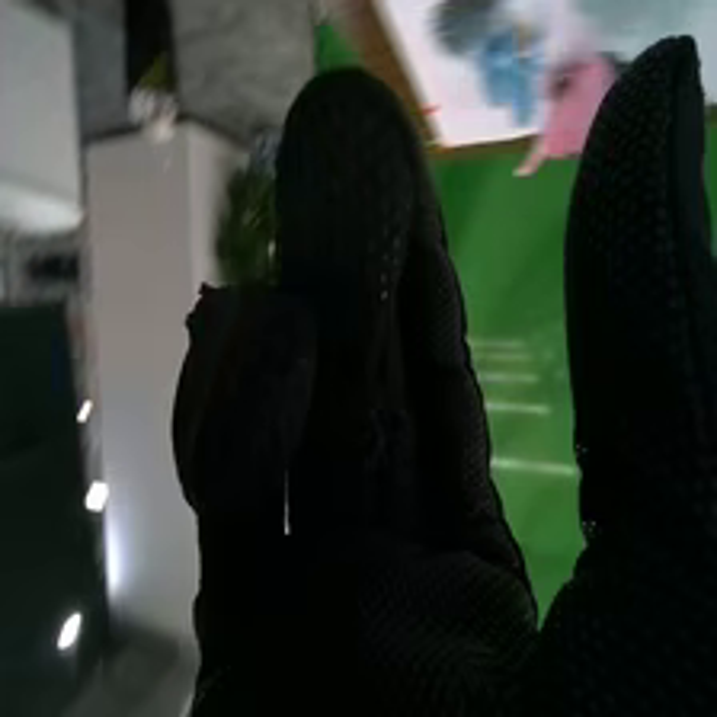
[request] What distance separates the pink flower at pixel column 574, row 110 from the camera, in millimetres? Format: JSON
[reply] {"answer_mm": 267}
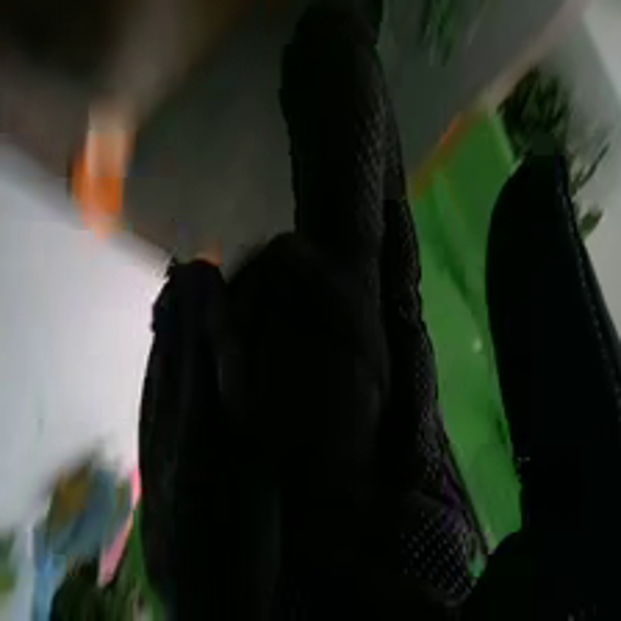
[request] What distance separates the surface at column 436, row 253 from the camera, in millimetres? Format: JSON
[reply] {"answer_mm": 1366}
